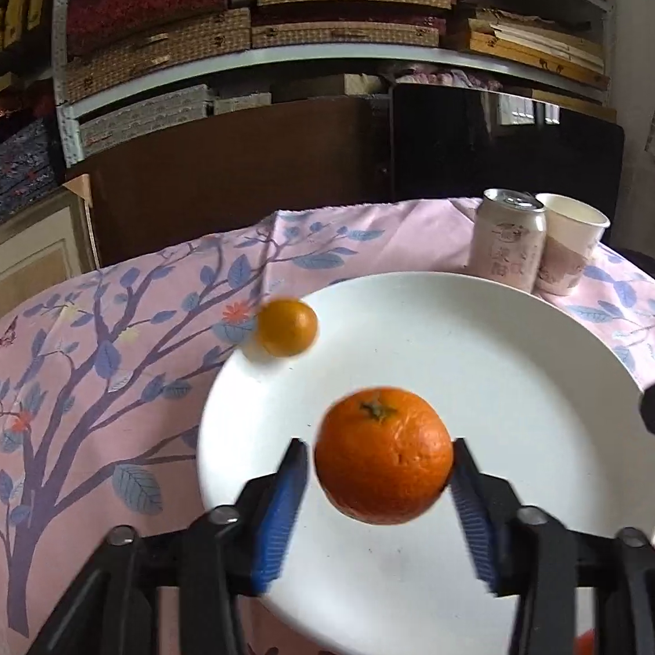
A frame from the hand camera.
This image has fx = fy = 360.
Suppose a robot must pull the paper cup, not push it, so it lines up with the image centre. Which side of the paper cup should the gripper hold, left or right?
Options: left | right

left

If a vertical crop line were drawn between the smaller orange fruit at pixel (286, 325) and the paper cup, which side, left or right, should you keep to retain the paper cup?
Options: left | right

right

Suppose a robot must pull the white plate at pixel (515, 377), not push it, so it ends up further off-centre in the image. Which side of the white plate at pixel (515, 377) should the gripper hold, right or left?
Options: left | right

right

